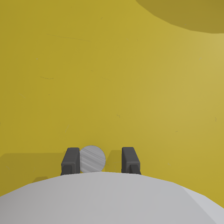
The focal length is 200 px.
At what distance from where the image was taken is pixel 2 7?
0.17m

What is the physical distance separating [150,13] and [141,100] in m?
0.07

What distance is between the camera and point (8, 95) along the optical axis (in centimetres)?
16.4

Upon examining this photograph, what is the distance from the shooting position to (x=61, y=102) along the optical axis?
0.530 ft

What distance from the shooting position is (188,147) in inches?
6.02

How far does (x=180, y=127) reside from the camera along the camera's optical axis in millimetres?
155

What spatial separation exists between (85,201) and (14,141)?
0.15 meters

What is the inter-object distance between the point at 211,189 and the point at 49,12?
0.20 metres

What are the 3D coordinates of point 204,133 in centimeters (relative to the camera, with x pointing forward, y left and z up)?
(15.4, -7.0, -1.6)

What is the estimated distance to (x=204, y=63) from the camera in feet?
0.52

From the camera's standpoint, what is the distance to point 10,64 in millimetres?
167

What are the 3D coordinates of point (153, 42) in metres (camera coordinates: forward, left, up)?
(0.163, -0.034, 0.057)

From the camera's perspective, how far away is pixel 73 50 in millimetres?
166

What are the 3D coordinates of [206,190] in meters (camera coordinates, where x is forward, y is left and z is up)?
(0.149, -0.069, -0.058)

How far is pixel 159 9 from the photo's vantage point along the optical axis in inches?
6.55
